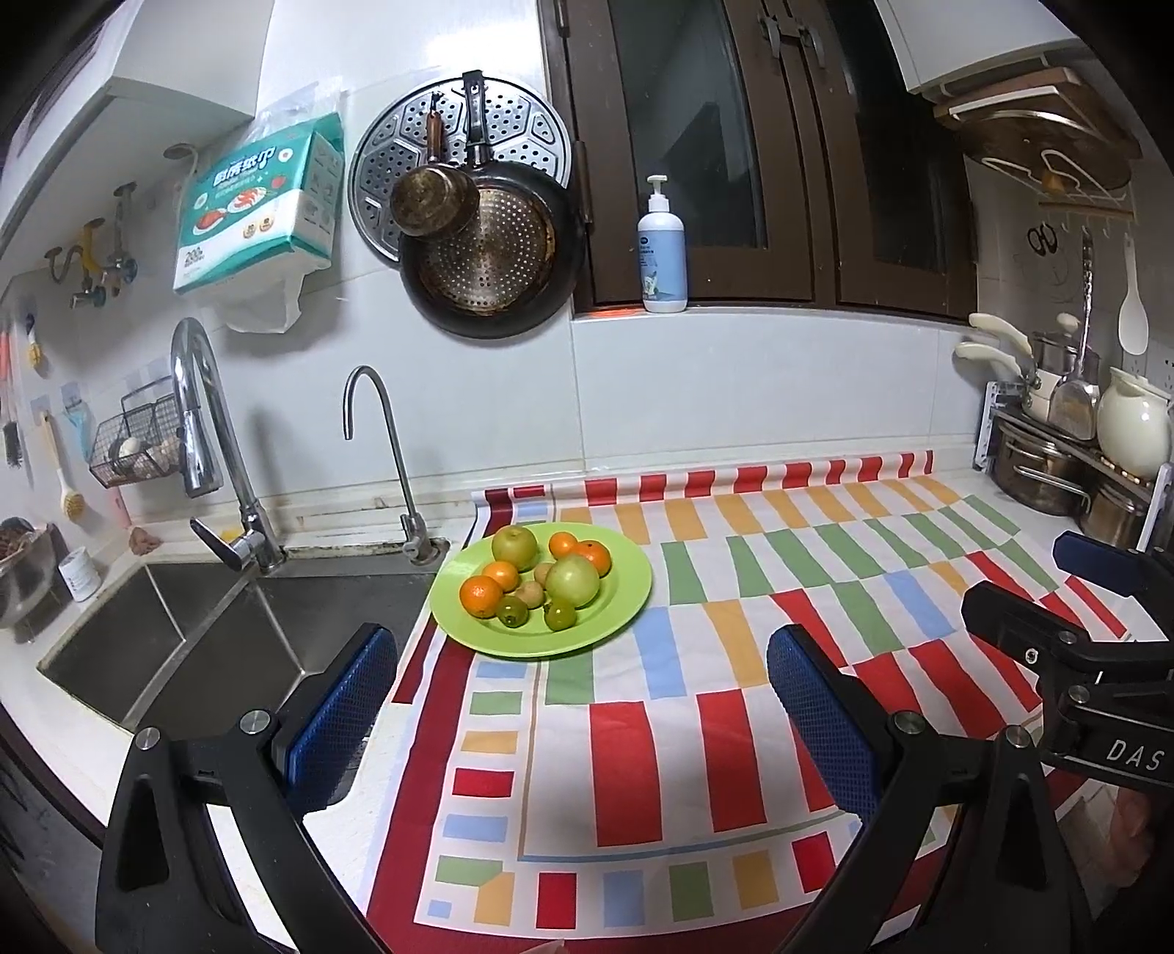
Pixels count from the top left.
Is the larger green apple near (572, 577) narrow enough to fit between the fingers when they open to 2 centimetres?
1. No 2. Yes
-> 1
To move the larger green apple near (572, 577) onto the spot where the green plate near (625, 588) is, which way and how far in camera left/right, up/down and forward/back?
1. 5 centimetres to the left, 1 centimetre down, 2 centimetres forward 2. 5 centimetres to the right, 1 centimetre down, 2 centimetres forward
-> 2
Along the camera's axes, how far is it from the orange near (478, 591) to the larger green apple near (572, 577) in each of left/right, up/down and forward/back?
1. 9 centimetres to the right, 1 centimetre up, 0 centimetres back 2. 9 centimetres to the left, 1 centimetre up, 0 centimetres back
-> 1
